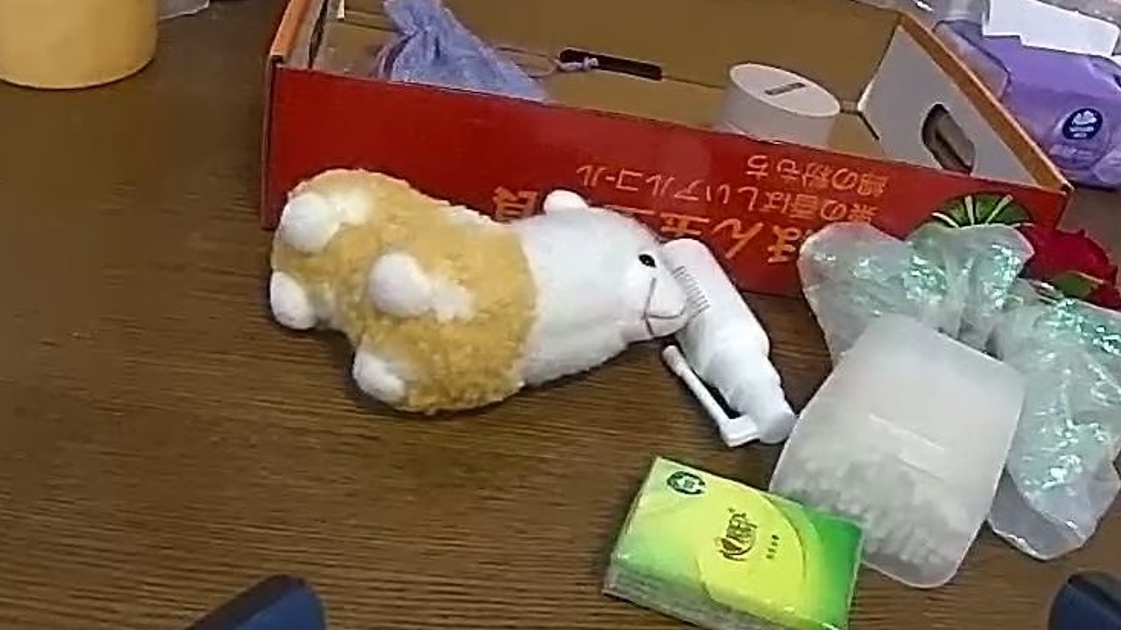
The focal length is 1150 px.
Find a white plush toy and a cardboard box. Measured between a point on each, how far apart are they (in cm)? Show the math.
White plush toy: pixel (456, 306), depth ~ 32.7 cm
Cardboard box: pixel (864, 176), depth ~ 44.6 cm
Difference in the image plane ~ 14.6 cm
Depth difference = 44.6 - 32.7 = 11.9 cm
Total distance = sqrt(difference in the image plane**2 + depth difference**2) = sqrt(14.6**2 + 11.9**2) = 18.8 cm
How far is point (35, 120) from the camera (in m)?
0.444
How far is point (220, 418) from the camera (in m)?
0.329
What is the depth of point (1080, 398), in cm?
39.1
